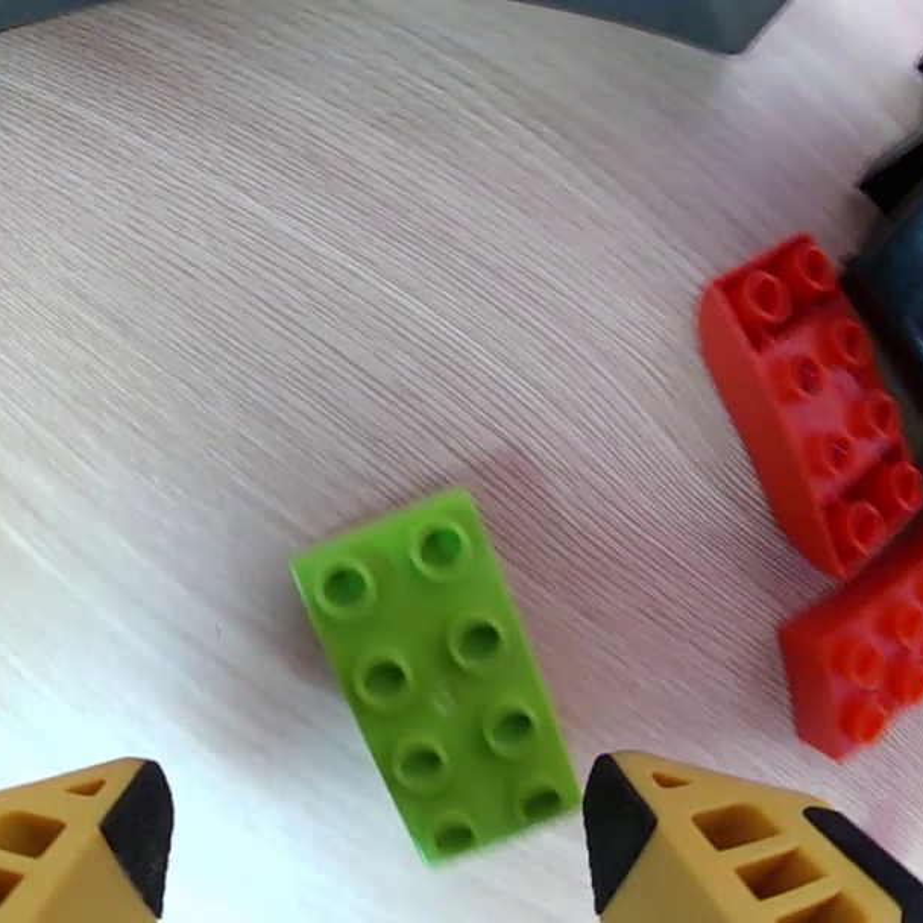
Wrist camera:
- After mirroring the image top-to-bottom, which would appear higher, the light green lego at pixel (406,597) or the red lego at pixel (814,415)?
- the light green lego
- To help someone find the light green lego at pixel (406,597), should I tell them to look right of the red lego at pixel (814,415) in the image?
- no
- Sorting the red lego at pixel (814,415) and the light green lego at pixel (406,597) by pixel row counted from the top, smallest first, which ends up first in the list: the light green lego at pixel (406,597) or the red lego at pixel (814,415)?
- the red lego
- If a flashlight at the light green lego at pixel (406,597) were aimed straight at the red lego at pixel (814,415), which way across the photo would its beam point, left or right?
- right
